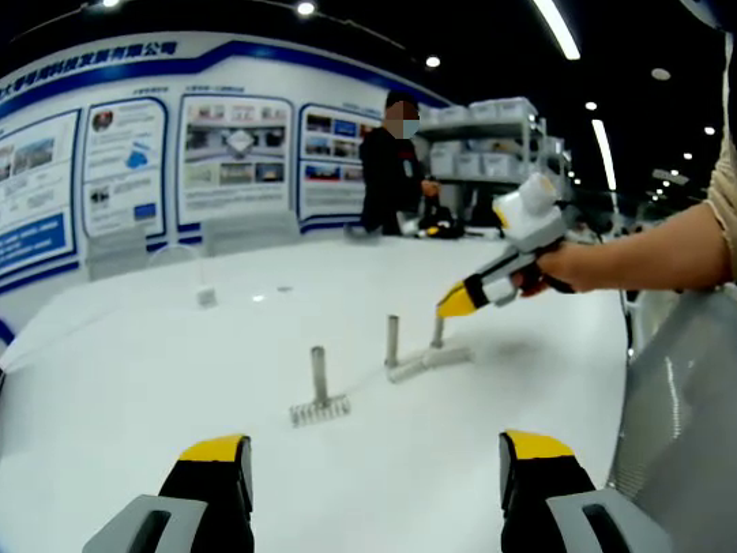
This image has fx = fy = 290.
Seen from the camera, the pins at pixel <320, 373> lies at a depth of 0.233 meters.
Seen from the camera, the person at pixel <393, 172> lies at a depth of 1.532 meters.
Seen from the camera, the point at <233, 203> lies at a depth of 2.028 meters.
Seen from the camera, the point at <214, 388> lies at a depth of 0.252 meters.
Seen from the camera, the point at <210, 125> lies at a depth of 1.729 meters.
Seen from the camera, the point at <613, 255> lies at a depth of 0.220 meters.
